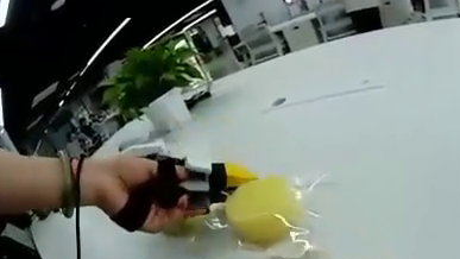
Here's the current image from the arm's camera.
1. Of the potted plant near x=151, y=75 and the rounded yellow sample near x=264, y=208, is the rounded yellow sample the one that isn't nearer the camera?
no
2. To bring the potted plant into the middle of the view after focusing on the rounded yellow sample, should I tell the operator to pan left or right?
left
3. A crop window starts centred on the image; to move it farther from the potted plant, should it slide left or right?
right
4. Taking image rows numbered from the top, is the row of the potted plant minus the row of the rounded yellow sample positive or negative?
negative
